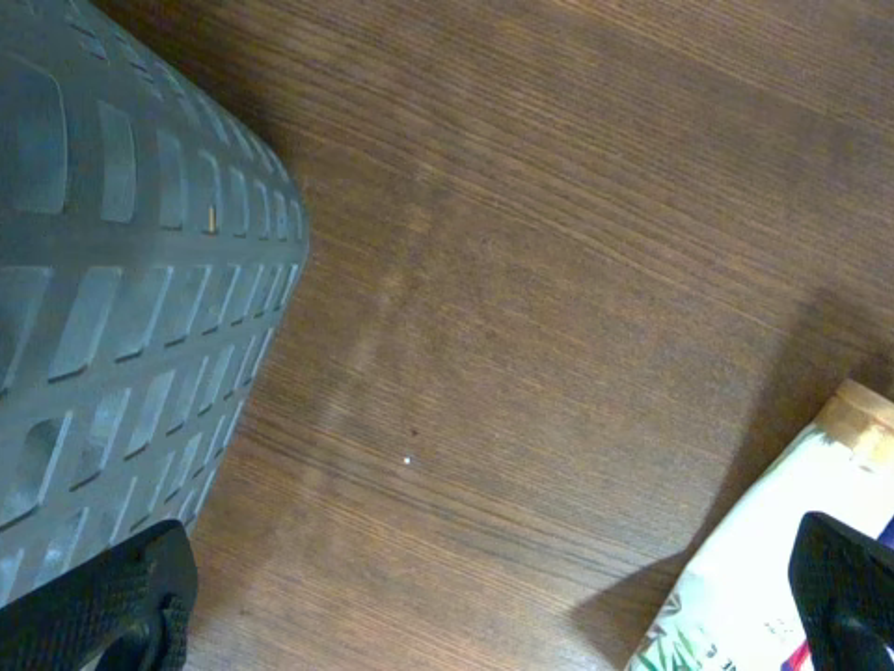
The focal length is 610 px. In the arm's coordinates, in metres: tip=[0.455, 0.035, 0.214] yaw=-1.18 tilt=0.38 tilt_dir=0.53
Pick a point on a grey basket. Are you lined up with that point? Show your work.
Grey basket: pixel (67, 278)
Where the gripper would land: (518, 368)
Gap right in the picture ≈ -0.085 m
Gap up in the picture ≈ 0.043 m
Picture right, in the arm's axes = (cos(yaw), sin(yaw)) = (cos(-1.18), sin(-1.18)) = (0.381, -0.925)
Picture up, in the arm's axes = (-sin(yaw), cos(yaw)) = (0.925, 0.381)
Move = gap right × picture right + gap up × picture up = -0.085 × (0.381, -0.925) + 0.043 × (0.925, 0.381) = (0.007, 0.095) m
Target = tip + move = (0.455, 0.035) + (0.007, 0.095) = (0.462, 0.130) m
Length of the move = √(0.007² + 0.095²) = 0.095 m
Lined up (within 0.02 m)? 0.095 ≥ 0.02, so no
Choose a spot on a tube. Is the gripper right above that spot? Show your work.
Tube: pixel (785, 507)
Where the gripper would land: (518, 368)
Gap right in the picture ≈ 0.127 m
Gap up in the picture ≈ -0.061 m
Picture right, in the arm's axes = (cos(yaw), sin(yaw)) = (cos(-1.18), sin(-1.18)) = (0.381, -0.925)
Picture up, in the arm's axes = (-sin(yaw), cos(yaw)) = (0.925, 0.381)
Move = gap right × picture right + gap up × picture up = 0.127 × (0.381, -0.925) + (-0.061) × (0.925, 0.381) = (-0.008, -0.141) m
Target = tip + move = (0.455, 0.035) + (-0.008, -0.141) = (0.447, -0.106) m
Length of the move = √((-0.008)² + (-0.141)²) = 0.141 m
Lined up (within 0.02 m)? 0.141 ≥ 0.02, so no
